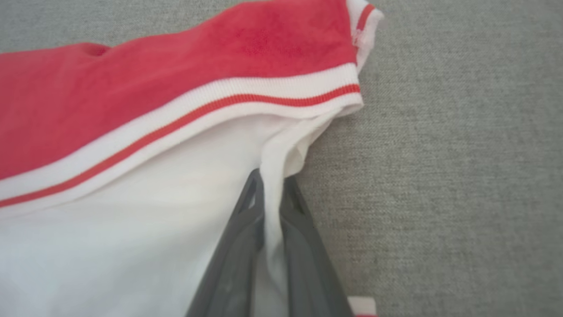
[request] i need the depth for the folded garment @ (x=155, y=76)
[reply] About 0.105 m.
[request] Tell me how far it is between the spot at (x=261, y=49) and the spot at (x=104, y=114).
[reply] About 0.071 m.
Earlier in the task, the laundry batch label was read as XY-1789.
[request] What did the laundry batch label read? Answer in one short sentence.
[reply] The laundry batch label read XY-1789.
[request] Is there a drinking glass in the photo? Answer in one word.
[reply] No
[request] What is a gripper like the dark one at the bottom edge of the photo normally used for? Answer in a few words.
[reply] Grasping and moving objects
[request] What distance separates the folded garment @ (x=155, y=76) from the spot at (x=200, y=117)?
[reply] About 0.027 m.
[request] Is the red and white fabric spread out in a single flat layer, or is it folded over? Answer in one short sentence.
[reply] It is folded over.
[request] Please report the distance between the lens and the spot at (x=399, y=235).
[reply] About 0.086 m.
